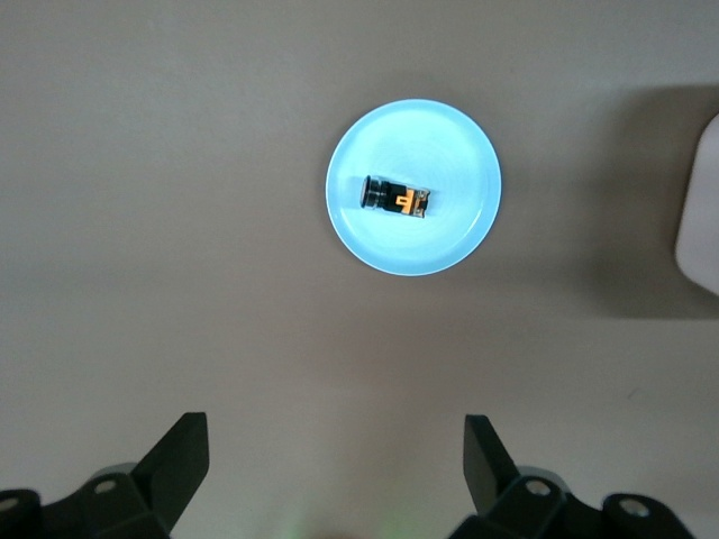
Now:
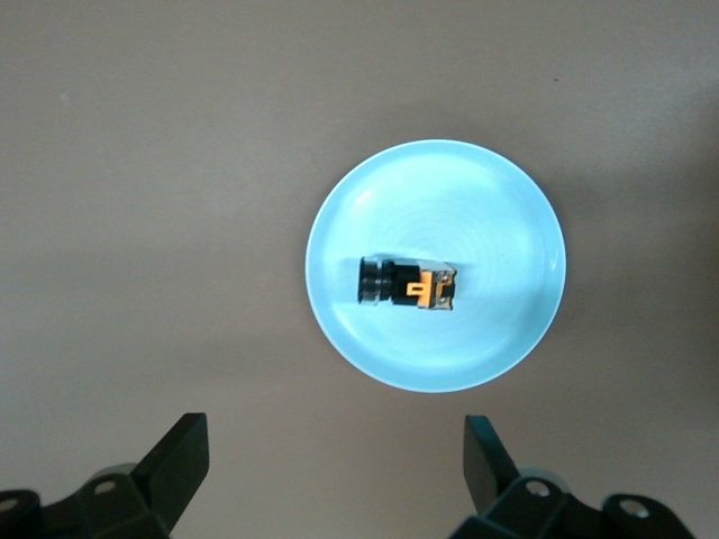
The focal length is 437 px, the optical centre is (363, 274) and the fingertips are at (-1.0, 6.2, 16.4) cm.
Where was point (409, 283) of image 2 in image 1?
[398, 196]
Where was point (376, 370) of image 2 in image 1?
[366, 257]
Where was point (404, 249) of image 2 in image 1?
[395, 175]
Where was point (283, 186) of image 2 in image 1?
[314, 118]
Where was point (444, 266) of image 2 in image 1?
[421, 188]
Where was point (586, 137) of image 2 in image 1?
[525, 113]
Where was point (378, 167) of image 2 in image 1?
[385, 114]
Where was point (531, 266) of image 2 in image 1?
[478, 197]
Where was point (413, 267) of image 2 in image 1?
[402, 186]
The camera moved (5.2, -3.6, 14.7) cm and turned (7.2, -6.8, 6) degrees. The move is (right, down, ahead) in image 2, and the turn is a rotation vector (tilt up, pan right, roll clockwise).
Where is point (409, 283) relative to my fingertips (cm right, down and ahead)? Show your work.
Same point in image 1: (398, 196)
Lens distortion: small
With the camera's turn undone = (398, 196) rotated by (-7.2, 6.8, -6) degrees = (444, 245)
Parallax in y = 245 − 283 = -38 px
Pixels from centre = 245 − 274 = -29 px
Depth = (focal length × move down − pixels from centre × move ahead) ÷ parallax = (437 × (-3.6) − (-29) × 14.7) ÷ (-38) = (-1573.2 − (-426.3)) ÷ (-38) = -1146.9 ÷ (-38) = 30.2 cm
Right of the camera = (x − centre x) × depth ÷ focal length = (409 − 363) × 30.2 ÷ 437 = 3.2 cm
Down from the camera = (y − centre y) × depth ÷ focal length = (283 − 274) × 30.2 ÷ 437 = 0.6 cm
From the fingertips = (right, down, depth) − fingertips = (3.2, 0.6, 30.2) − (-1.0, 6.2, 16.4) = (4.2, -5.6, 13.8) cm
Would the fingertips close on that exact spot? no
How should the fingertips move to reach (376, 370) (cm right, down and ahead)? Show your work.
Same point in image 1: (366, 257)
Lens distortion: small
With the camera's turn undone = (366, 257) rotated by (-7.2, 6.8, -6) degrees = (419, 309)
Parallax in y = 309 − 370 = -61 px
Pixels from centre = 309 − 274 = 35 px
Depth = (focal length × move down − pixels from centre × move ahead) ÷ parallax = (437 × (-3.6) − 35 × 14.7) ÷ (-61) = (-1573.2 − 514.5) ÷ (-61) = -2087.7 ÷ (-61) = 34.2 cm
Right of the camera = (x − centre x) × depth ÷ focal length = (376 − 363) × 34.2 ÷ 437 = 1.0 cm
Down from the camera = (y − centre y) × depth ÷ focal length = (370 − 274) × 34.2 ÷ 437 = 7.5 cm
From the fingertips = (right, down, depth) − fingertips = (1.0, 7.5, 34.2) − (-1.0, 6.2, 16.4) = (2.0, 1.3, 17.8) cm
Would the fingertips close on that exact spot? no
